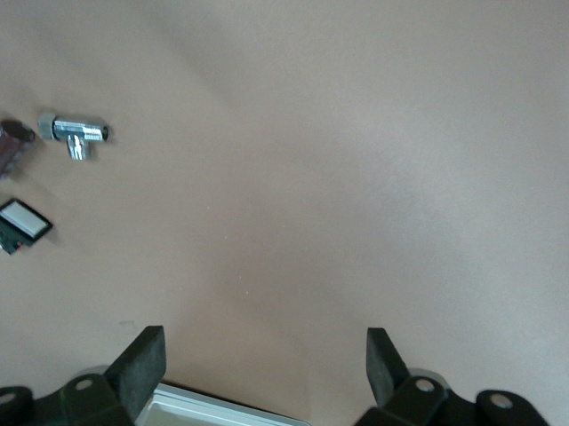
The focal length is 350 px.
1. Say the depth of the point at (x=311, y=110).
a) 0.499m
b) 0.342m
b) 0.342m
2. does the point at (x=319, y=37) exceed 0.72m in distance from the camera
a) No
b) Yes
a) No
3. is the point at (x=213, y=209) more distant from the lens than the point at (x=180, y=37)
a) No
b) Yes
b) Yes
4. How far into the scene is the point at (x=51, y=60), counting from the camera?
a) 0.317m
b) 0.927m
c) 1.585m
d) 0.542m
a) 0.317m
